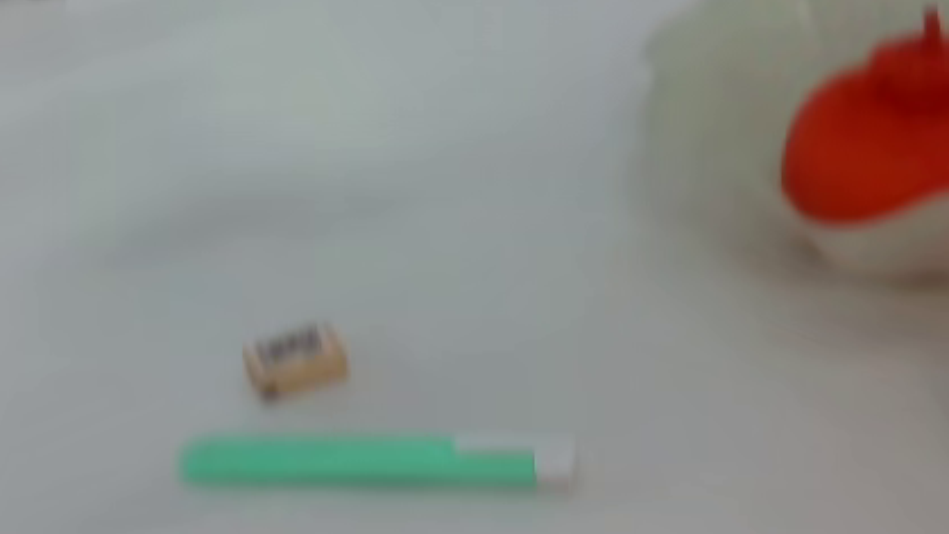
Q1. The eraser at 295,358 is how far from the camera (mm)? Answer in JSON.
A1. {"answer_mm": 469}

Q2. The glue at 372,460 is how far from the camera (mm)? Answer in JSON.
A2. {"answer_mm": 427}

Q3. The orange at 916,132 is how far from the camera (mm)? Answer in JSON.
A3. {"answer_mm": 459}

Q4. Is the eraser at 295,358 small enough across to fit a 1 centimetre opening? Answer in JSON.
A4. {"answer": false}

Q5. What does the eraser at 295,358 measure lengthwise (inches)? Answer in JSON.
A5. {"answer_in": 1.4}

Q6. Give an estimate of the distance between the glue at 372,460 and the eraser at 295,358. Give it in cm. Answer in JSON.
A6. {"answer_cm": 5.7}

